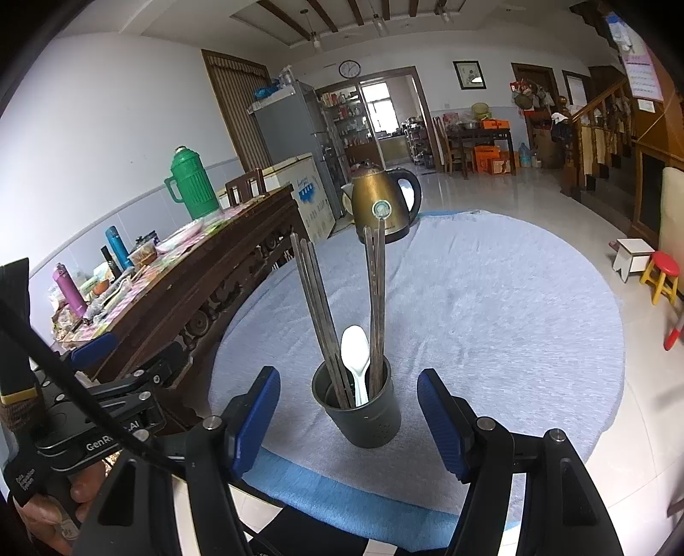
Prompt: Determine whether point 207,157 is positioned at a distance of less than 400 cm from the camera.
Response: Yep

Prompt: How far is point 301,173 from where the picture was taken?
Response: 206.7 cm

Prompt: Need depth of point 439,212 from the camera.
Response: 79.9 cm

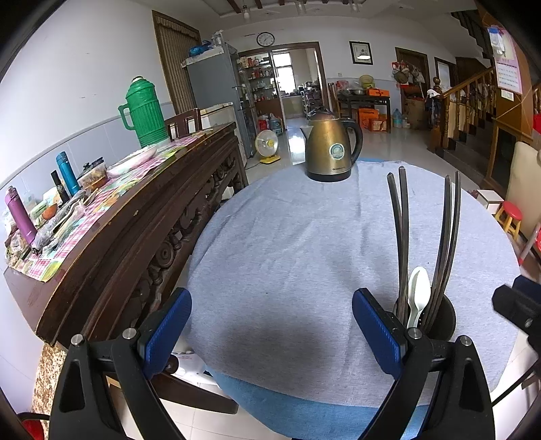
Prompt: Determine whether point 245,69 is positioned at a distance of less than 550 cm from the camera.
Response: Yep

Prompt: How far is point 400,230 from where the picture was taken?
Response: 15.9 cm

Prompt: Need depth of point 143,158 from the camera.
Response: 50.4 cm

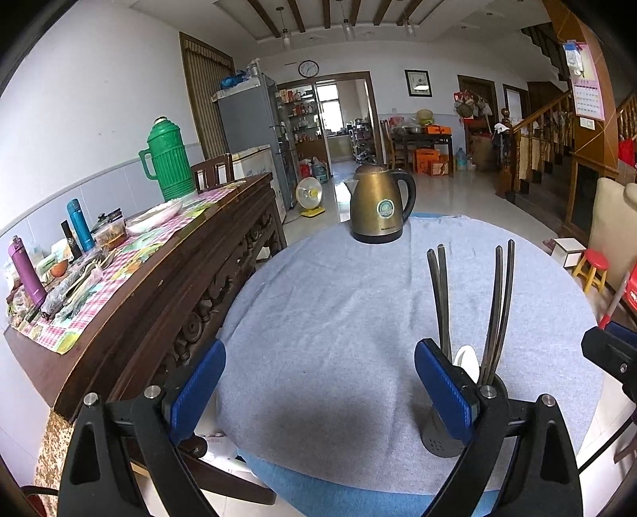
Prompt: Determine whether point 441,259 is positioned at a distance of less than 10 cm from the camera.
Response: Nope

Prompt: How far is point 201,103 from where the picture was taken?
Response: 194.3 cm

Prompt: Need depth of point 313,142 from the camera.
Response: 404.8 cm

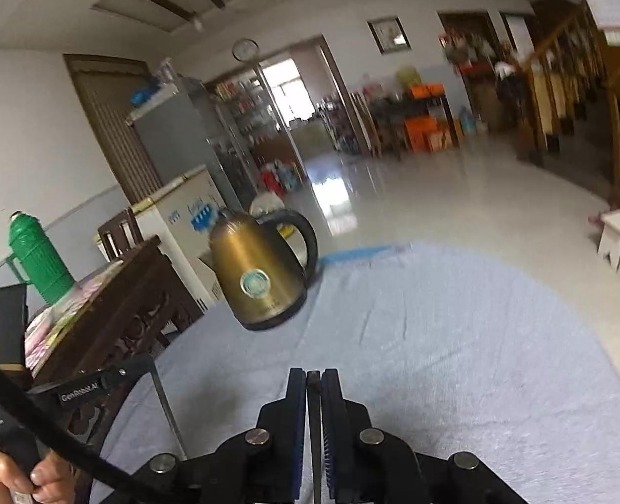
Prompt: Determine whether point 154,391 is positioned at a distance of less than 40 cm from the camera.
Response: Nope

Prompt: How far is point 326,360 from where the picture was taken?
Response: 44.4 cm

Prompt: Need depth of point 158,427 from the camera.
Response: 42.8 cm

